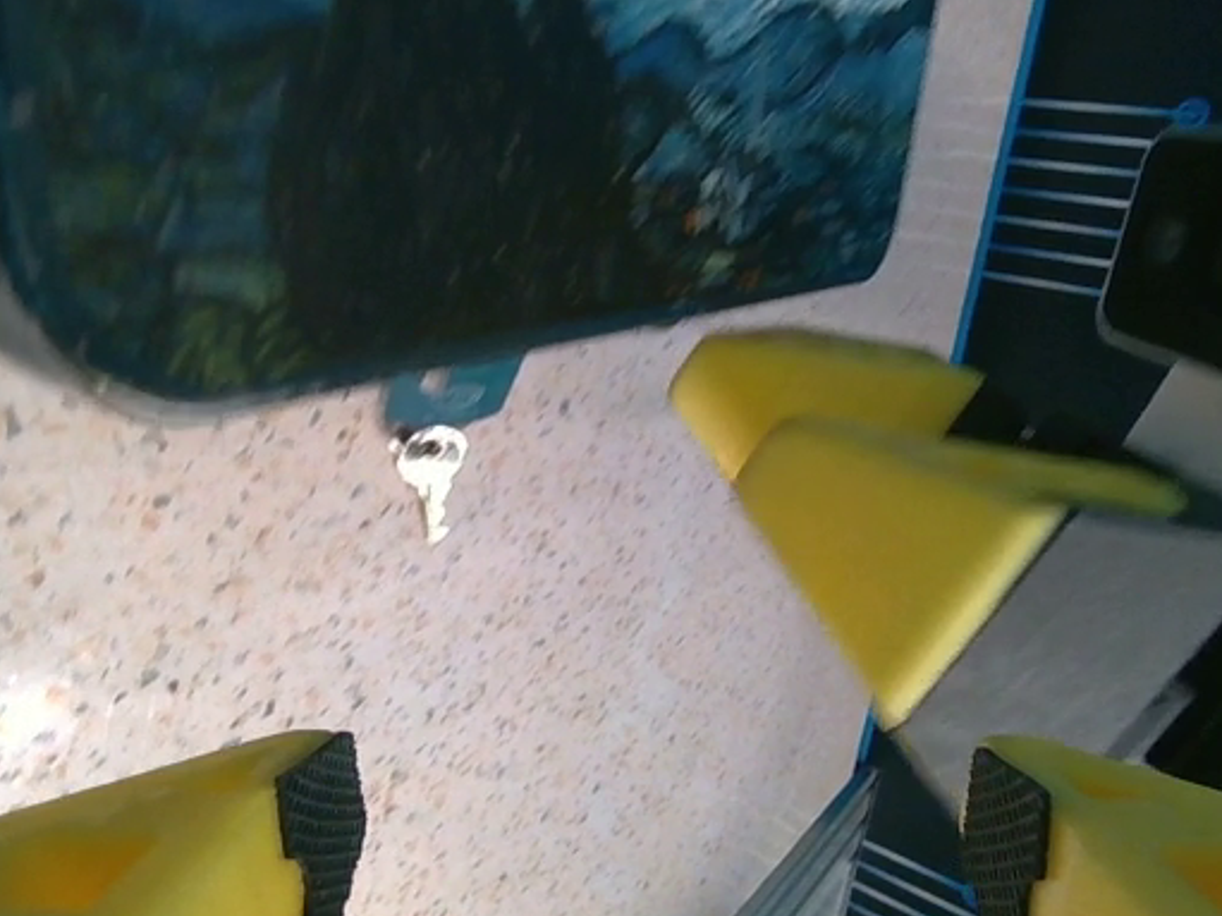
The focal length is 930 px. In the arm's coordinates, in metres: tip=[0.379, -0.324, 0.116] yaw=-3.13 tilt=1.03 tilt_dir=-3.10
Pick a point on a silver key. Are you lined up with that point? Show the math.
Silver key: pixel (434, 453)
Going straight down, the gripper lands at: (85, 510)
Gap right in the image: about 0.073 m
Gap up in the image: about -0.020 m (as if seen from straight overhead; perspective puts the point's pixel above the landing spot)
Image right, in the arm's axes = (cos(yaw), sin(yaw)) = (cos(-3.13), sin(-3.13)) = (-1.000, -0.012)
Image up, in the arm's axes = (-sin(yaw), cos(yaw)) = (0.012, -1.000)
Move = gap right * image right + gap up * image up = 0.073 * (-1.000, -0.012) + (-0.020) * (0.012, -1.000) = (-0.073, 0.019) m
New position = tip + move = (0.379, -0.324) + (-0.073, 0.019) = (0.306, -0.305) m
Length of the move = sqrt((-0.073)^2 + 0.019^2) = 0.075 m
Lined up (within 0.02 m)? 0.075 >= 0.02, so no
